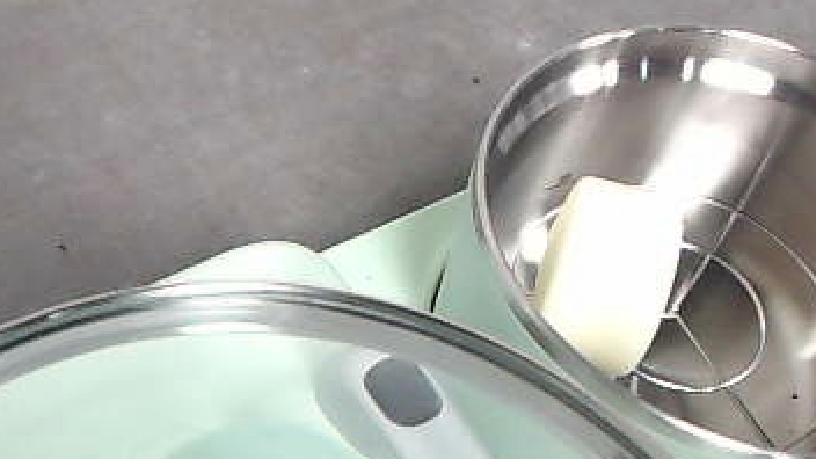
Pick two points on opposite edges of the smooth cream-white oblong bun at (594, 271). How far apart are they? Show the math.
True span ~ 4.0 cm
Opposite edges: (542, 256), (669, 294)
Span in the image = sqrt((669 - 542)**2 + (294 - 256)**2) = 133 px
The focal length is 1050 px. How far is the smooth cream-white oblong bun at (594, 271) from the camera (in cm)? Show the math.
Depth = focal length * true span / span in the image = 1050 * 4.0 / 133 = 31.6 cm
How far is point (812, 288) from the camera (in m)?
0.36
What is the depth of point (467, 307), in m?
0.34
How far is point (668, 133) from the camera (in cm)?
36.2
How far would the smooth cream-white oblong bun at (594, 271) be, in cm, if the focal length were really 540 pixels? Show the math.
Depth = focal length * true span / span in the image = 540 * 4.0 / 133 = 16.2 cm
